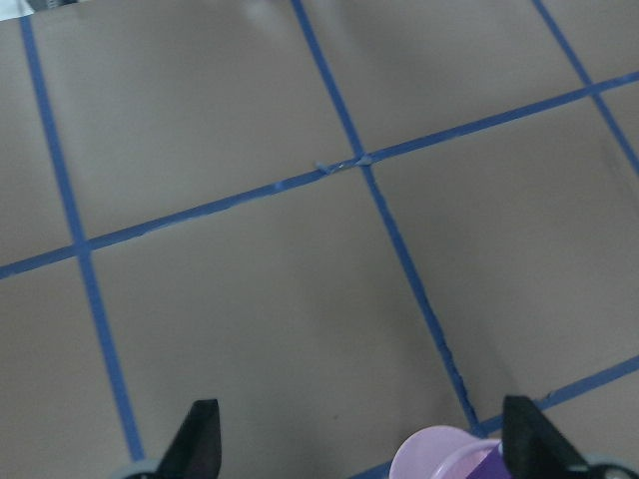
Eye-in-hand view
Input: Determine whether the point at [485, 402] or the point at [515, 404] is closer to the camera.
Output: The point at [515, 404].
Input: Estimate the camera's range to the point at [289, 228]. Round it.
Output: 15 inches.
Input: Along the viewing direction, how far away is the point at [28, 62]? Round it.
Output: 16 inches.
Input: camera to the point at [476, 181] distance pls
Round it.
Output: 16 inches.
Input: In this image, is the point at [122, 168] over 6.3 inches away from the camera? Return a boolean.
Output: True
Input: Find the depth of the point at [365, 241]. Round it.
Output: 15 inches.
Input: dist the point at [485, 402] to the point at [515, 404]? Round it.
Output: 10 inches.
